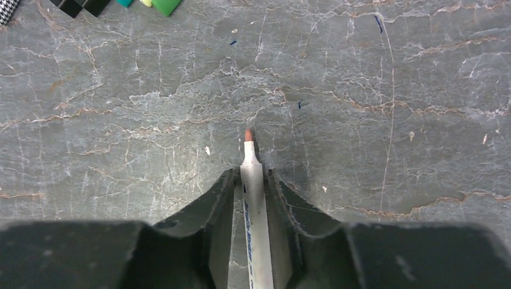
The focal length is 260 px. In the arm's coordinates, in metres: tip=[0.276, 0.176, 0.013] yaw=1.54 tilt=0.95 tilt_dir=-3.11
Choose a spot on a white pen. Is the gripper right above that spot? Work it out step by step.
White pen: pixel (250, 168)
Spot straight below the gripper: (251, 174)
Error right in the image ~ 0.000 m
Error up in the image ~ 0.004 m
Image right, in the arm's axes = (cos(yaw), sin(yaw)) = (cos(1.54), sin(1.54)) = (0.031, 1.000)
Image up, in the arm's axes = (-sin(yaw), cos(yaw)) = (-1.000, 0.031)
Move = error right * image right + error up * image up = 0.000 * (0.031, 1.000) + 0.004 * (-1.000, 0.031) = (-0.004, 0.000) m
New position = tip + move = (0.276, 0.176) + (-0.004, 0.000) = (0.272, 0.176) m
Length of the move = sqrt((-0.004)**2 + 0.000**2) = 0.004 m
Lined up (within 0.02 m)? 0.004 < 0.02, so yes
